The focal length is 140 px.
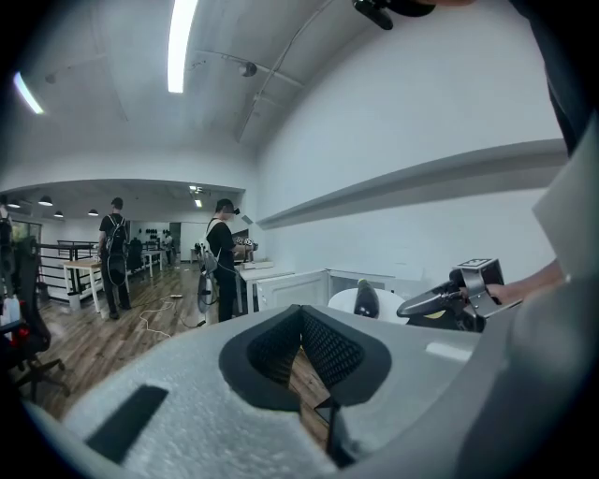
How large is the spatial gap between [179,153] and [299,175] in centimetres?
232.3

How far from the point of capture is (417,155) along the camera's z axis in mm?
523

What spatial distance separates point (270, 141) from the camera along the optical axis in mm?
2111

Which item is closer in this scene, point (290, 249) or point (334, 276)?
point (334, 276)

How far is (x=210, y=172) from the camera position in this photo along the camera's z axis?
2.167 metres

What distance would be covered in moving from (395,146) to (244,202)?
2574mm

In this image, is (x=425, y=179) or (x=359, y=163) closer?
(x=425, y=179)

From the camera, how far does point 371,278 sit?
56.0cm

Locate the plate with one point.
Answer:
(342, 302)

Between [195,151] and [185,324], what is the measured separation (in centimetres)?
283.6

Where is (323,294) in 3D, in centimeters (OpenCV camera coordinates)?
(11.8, 29.4, 69.9)

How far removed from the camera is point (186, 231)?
159.42 inches

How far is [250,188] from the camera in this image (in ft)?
8.556

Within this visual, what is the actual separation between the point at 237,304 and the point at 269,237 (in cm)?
123.3

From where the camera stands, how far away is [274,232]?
218.5 centimetres

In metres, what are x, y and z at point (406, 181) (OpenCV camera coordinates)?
(0.652, -0.344, 0.716)

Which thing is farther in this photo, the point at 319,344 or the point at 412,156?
the point at 412,156

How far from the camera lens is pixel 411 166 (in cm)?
56.0
